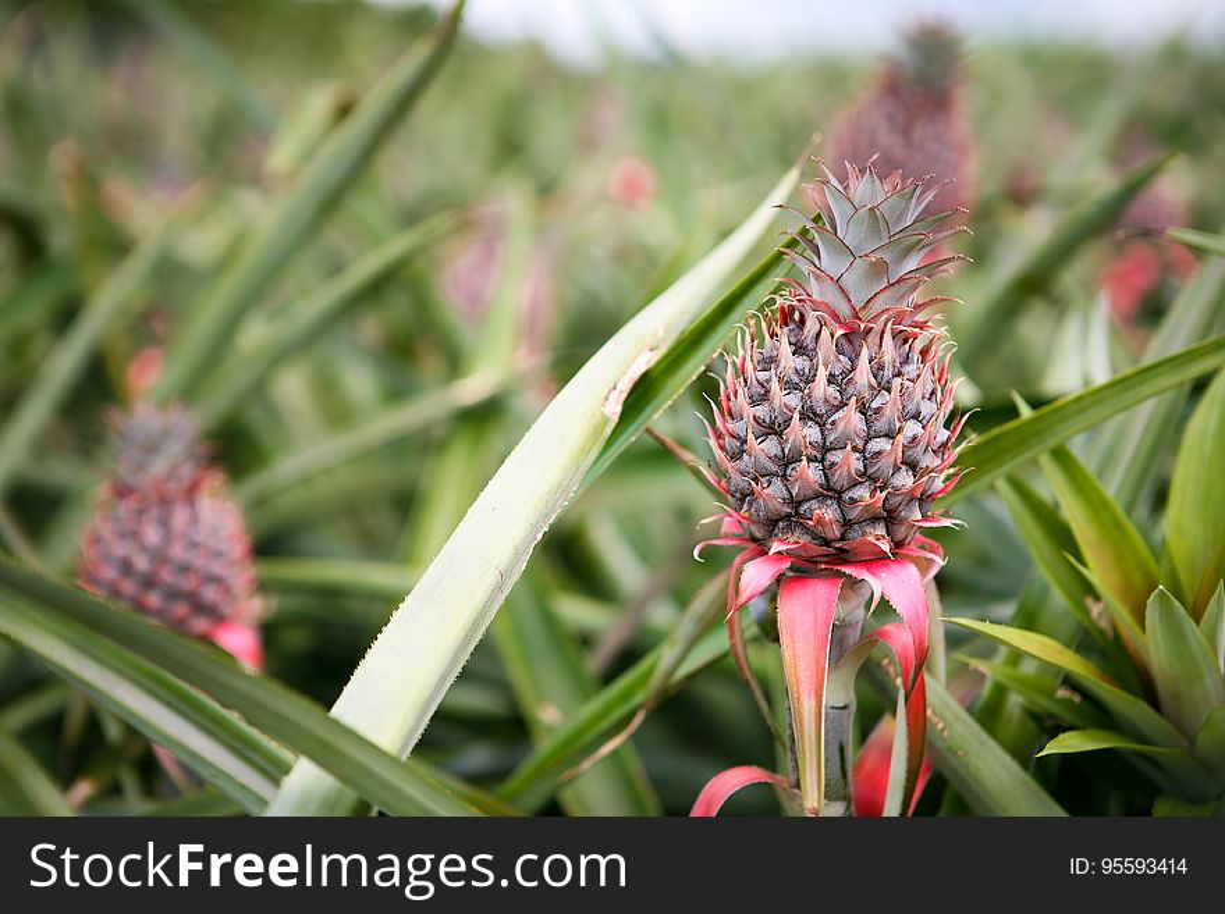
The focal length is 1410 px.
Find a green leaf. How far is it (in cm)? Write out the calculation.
Location: (508, 525)
Edge pixels: (297, 808), (792, 169)
Apparent span = √((792 - 297)² + (808 - 169)²) = 808 px
Real span ≈ 31.5 cm
Depth = focal length · real span / apparent span = 1410 · 31.5 / 808 = 55.0 cm
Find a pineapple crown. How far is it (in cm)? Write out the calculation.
Location: (872, 248)
Edge pixels: (834, 320), (908, 181)
Apparent span = √((908 - 834)² + (320 - 181)²) = 157 px
Real span ≈ 6.1 cm
Depth = focal length · real span / apparent span = 1410 · 6.1 / 157 = 54.8 cm
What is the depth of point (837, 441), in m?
0.54
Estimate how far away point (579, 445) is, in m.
0.58
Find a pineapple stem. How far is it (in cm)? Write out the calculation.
Location: (841, 722)
Edge pixels: (835, 814), (855, 603)
Apparent span = √((855 - 835)² + (814 - 603)²) = 212 px
Real span ≈ 9.0 cm
Depth = focal length · real span / apparent span = 1410 · 9.0 / 212 = 59.9 cm
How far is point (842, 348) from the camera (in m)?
0.56
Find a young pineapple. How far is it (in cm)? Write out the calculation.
Location: (844, 386)
Edge pixels: (810, 558), (886, 180)
Apparent span = √((886 - 810)² + (558 - 180)²) = 386 px
Real span ≈ 15.0 cm
Depth = focal length · real span / apparent span = 1410 · 15.0 / 386 = 54.8 cm
